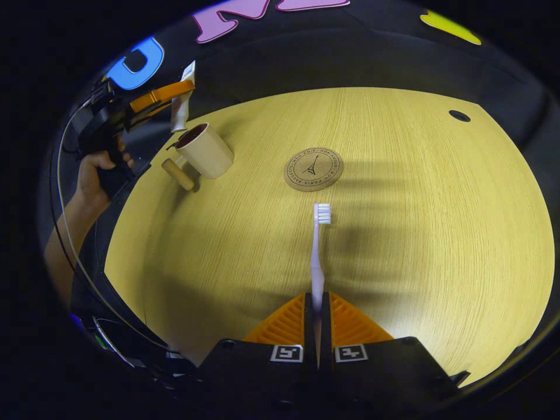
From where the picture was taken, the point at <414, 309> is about 13.3 centimetres away.
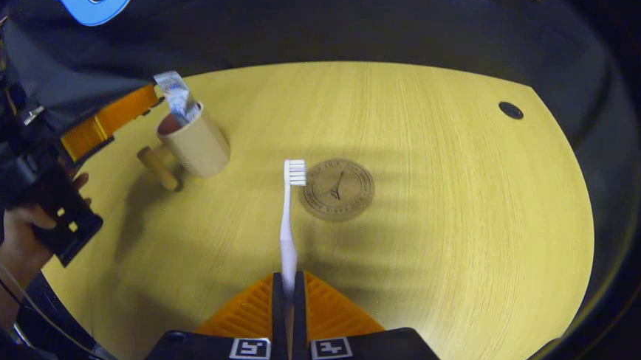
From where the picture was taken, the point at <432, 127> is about 33.6 centimetres away.
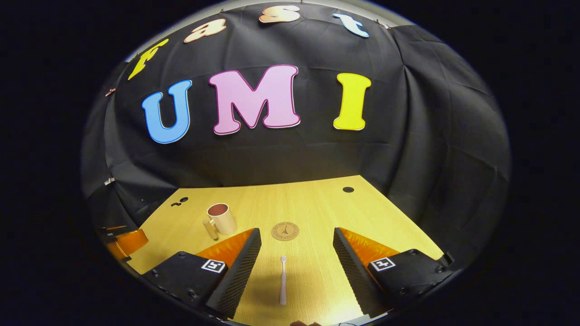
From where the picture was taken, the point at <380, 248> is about 8.5 centimetres away.
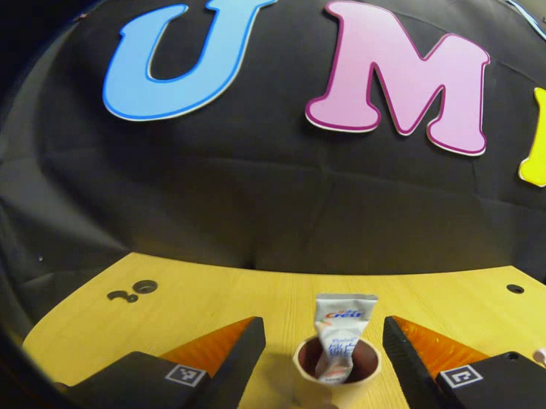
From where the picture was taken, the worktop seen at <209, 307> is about 35.3 centimetres away.
